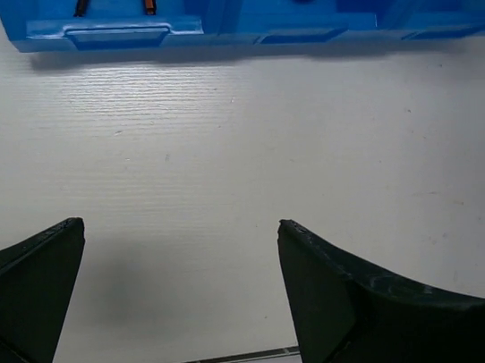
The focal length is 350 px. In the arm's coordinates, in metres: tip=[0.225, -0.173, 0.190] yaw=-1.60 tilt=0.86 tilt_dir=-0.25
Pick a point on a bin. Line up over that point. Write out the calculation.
Bin: at (182, 33)
Spot straight below the gripper: (139, 196)
Error right in the image ≈ 0.027 m
Error up in the image ≈ 0.128 m
Image right, in the arm's axes = (cos(yaw), sin(yaw)) = (cos(-1.60), sin(-1.60)) = (-0.029, -1.000)
Image up, in the arm's axes = (-sin(yaw), cos(yaw)) = (1.000, -0.029)
Move = error right · image right + error up · image up = 0.027 · (-0.029, -1.000) + 0.128 · (1.000, -0.029) = (0.127, -0.031) m
Target = tip + move = (0.225, -0.173) + (0.127, -0.031) = (0.352, -0.204) m
Length of the move = √(0.127² + (-0.031)²) = 0.131 m
Lined up to begin with (within 0.02 m)? 0.131 ≥ 0.02, so no
